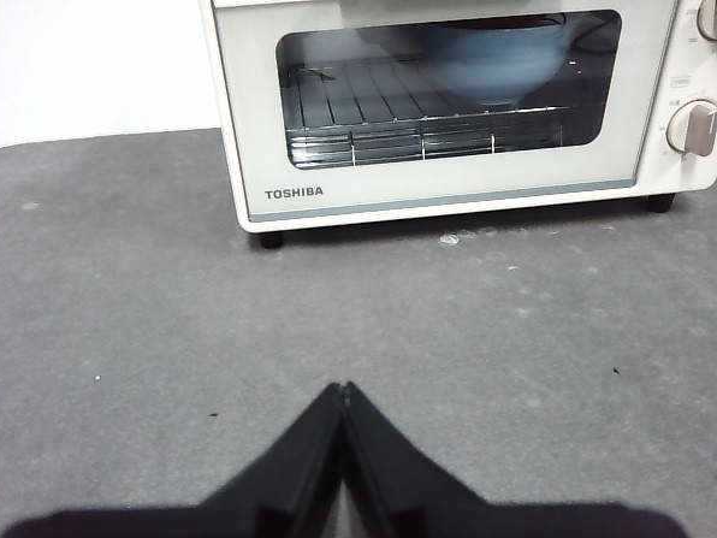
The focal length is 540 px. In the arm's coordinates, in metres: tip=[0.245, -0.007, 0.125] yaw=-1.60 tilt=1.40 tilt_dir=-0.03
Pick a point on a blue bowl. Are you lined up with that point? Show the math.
Blue bowl: pixel (495, 61)
Where the gripper would land if lowered straight down: below the picture
Error right in the picture ≈ 0.103 m
Error up in the picture ≈ 0.291 m
Picture right, in the arm's axes = (cos(yaw), sin(yaw)) = (cos(-1.60), sin(-1.60)) = (-0.029, -1.000)
Picture up, in the arm's axes = (-sin(yaw), cos(yaw)) = (1.000, -0.029)
Move = error right × picture right + error up × picture up = 0.103 × (-0.029, -1.000) + 0.291 × (1.000, -0.029) = (0.288, -0.111) m
Target = tip + move = (0.245, -0.007) + (0.288, -0.111) = (0.533, -0.118) m
Length of the move = √(0.288² + (-0.111)²) = 0.309 m
Lined up (within 0.02 m)? 0.309 ≥ 0.02, so no
